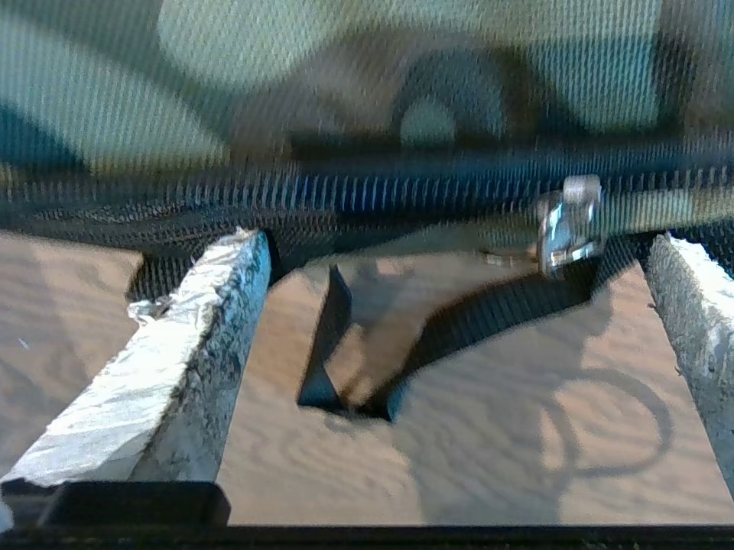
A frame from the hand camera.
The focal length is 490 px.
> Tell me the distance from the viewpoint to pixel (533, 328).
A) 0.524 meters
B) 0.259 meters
B
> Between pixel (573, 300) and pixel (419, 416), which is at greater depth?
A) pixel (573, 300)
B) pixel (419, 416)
B
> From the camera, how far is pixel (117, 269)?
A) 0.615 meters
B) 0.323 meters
B
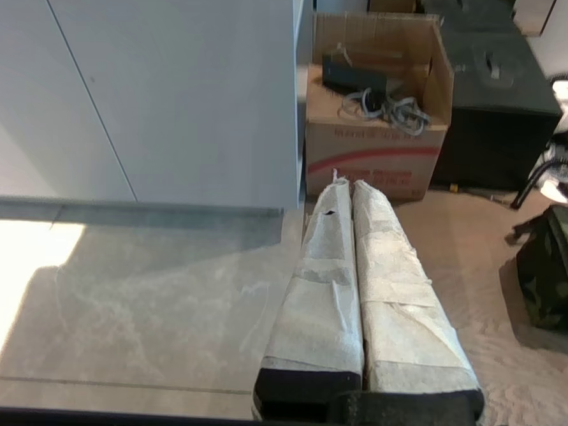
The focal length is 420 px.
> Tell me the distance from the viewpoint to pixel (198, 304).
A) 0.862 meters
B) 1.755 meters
A
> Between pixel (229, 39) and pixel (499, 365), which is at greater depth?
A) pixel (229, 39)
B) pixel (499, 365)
B
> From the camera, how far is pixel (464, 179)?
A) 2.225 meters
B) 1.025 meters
B
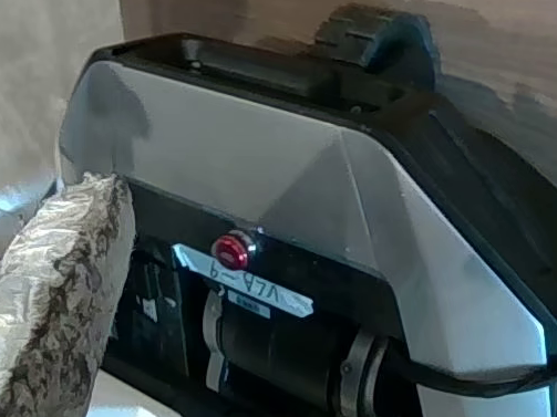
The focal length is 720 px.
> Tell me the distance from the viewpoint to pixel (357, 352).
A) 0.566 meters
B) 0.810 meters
A
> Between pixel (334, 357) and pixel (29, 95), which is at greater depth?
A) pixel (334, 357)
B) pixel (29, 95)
B
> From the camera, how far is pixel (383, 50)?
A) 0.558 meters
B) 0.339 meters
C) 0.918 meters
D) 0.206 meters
A
